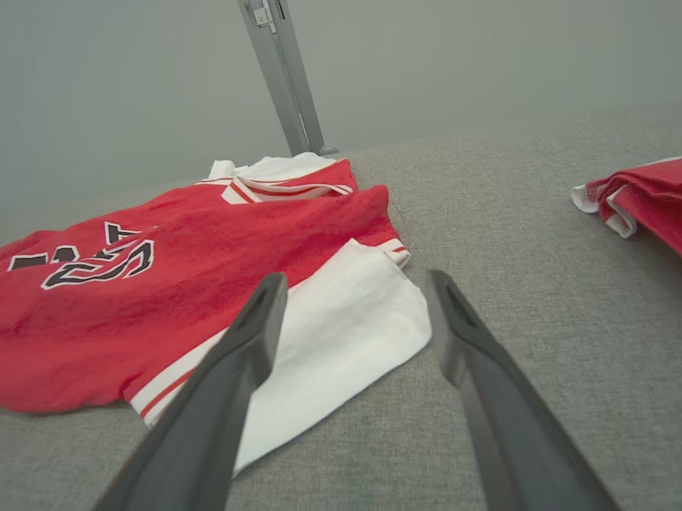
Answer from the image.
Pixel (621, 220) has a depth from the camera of 18.9 cm.
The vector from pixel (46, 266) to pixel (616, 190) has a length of 34.2 cm.
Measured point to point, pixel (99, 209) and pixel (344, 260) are 36.0 cm apart.
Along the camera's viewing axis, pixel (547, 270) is 18.6 cm out.
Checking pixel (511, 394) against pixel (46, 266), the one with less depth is pixel (511, 394).
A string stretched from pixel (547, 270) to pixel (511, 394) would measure 14.2 cm.
